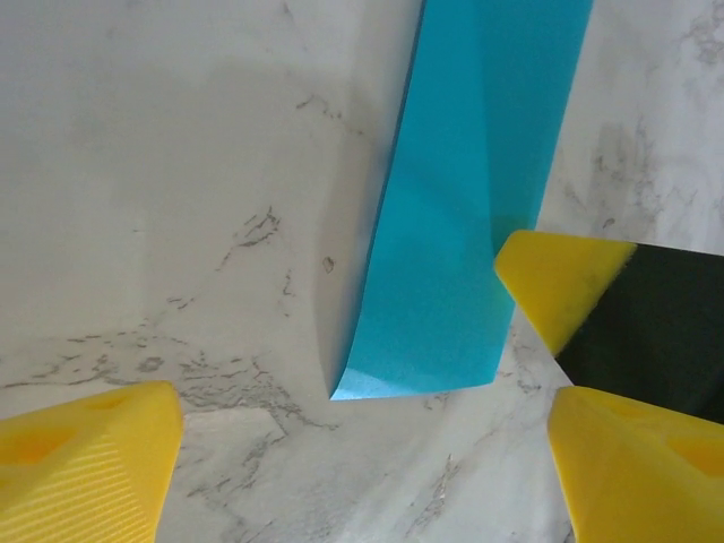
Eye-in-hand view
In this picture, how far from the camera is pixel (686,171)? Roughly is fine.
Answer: Estimated at 33 cm.
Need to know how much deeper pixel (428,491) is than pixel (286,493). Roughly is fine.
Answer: Something like 6 cm.
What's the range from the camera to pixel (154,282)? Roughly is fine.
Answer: Somewhere near 11 cm.
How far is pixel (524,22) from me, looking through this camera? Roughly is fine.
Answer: That's 17 cm.
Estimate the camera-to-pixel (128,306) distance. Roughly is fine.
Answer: Estimated at 10 cm.
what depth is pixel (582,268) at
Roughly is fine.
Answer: Depth: 12 cm.
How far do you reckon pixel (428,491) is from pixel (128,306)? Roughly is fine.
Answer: 16 cm or so.
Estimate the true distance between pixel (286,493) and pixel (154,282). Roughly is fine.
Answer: About 9 cm.
